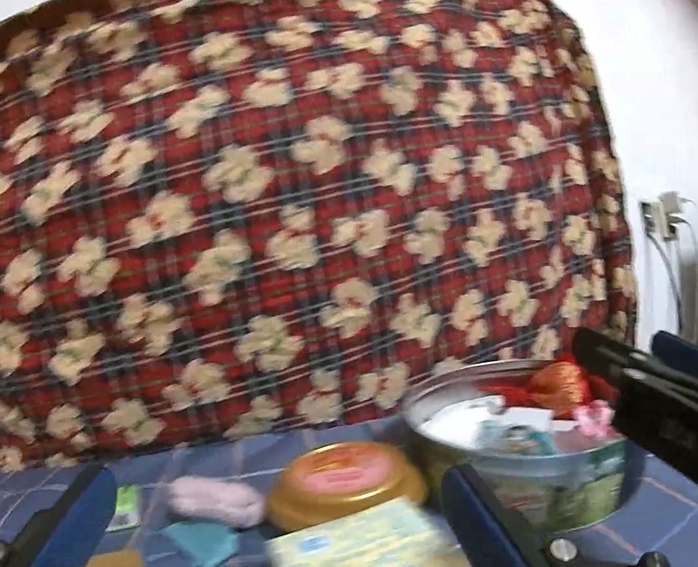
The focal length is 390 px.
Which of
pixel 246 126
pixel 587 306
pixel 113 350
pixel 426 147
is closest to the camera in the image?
pixel 113 350

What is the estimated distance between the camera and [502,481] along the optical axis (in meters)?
0.233

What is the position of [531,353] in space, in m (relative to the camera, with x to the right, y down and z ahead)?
(0.305, 0.101, 0.591)

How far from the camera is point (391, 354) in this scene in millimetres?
525

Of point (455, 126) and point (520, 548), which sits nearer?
point (520, 548)

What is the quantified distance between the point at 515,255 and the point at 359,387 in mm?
321

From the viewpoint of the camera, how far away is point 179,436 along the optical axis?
0.432 metres

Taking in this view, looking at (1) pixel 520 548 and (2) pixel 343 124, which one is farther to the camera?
(2) pixel 343 124

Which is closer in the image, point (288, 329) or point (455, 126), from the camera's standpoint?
point (288, 329)

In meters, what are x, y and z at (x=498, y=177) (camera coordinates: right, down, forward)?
(0.241, -0.175, 0.579)

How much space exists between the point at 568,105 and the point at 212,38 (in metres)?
0.644

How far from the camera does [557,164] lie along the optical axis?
0.604 m

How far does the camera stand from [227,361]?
0.446m

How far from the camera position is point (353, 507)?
227 millimetres

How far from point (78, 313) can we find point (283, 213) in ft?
0.908

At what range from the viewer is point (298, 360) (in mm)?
476

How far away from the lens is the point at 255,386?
459 millimetres

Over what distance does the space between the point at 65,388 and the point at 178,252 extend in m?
0.228

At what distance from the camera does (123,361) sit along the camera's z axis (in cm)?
40.4

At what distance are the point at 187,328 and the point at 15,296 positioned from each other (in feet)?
0.778

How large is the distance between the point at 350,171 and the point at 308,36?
0.234 meters

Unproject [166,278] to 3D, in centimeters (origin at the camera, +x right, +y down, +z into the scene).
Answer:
(-20.8, -1.1, 41.6)

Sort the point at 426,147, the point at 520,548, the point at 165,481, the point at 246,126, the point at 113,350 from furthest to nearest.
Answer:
the point at 426,147, the point at 246,126, the point at 113,350, the point at 165,481, the point at 520,548
